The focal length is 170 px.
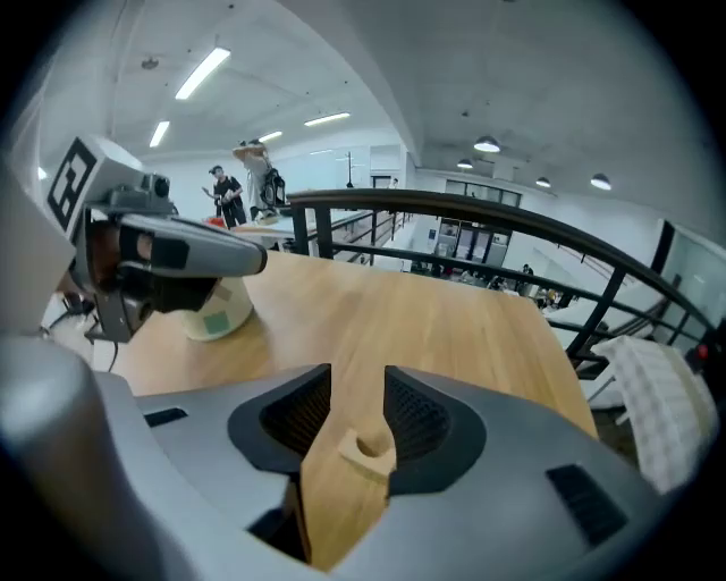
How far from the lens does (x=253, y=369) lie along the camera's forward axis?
0.816 feet

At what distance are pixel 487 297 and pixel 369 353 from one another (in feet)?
1.333

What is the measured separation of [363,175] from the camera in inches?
173.94

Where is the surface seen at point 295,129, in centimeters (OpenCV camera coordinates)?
(-192.1, -468.7, 396.7)

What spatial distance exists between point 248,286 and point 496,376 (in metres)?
0.656

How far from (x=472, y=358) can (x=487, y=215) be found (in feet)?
1.551

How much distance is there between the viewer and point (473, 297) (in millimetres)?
446

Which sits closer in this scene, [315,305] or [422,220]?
[315,305]

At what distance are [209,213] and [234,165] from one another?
1666 millimetres

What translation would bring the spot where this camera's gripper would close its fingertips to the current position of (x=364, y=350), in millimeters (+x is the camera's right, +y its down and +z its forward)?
(17, 67, 194)

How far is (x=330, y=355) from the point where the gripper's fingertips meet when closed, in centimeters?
19.9

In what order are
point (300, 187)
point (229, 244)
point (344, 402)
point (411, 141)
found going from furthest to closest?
point (300, 187) > point (411, 141) > point (344, 402) > point (229, 244)

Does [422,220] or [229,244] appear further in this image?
[422,220]

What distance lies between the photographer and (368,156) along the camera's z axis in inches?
162.16

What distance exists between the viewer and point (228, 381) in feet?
0.721

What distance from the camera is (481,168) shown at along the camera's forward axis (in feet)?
14.239

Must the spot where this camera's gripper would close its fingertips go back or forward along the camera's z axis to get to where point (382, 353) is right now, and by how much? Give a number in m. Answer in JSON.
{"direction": "forward", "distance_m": 0.187}

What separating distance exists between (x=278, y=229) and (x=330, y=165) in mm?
4467

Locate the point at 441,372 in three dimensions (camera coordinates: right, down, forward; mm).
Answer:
(139, 149, 252)

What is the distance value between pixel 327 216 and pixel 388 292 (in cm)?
46.2

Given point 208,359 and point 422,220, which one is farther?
point 422,220

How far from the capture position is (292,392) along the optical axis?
2.42 inches

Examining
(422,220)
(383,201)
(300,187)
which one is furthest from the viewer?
(422,220)

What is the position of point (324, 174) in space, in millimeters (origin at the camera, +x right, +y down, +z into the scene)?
(-1022, -3324, 4604)

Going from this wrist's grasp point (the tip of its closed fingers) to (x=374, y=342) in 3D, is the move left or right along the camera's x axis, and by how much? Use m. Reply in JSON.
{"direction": "right", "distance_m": 0.037}

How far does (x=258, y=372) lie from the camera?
24.4 cm

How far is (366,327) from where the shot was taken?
35.0 cm
